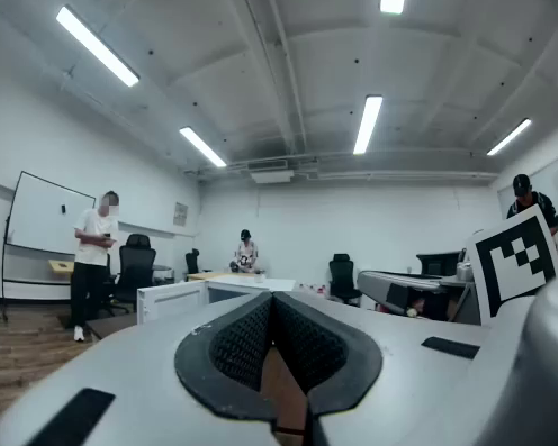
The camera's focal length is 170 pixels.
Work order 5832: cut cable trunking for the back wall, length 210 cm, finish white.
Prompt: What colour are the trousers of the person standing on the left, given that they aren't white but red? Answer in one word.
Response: Black

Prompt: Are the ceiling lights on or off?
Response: They are on

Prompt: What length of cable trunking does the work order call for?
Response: 210 cm

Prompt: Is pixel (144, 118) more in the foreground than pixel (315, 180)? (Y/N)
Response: Y

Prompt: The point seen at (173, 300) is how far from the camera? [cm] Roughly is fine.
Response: ~61 centimetres

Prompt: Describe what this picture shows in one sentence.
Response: A wide-angle view past a dark gripper over a pale surface shows a white-walled room with three people, office chairs, a whiteboard and long ceiling lights.

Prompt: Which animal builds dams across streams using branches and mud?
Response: The beaver

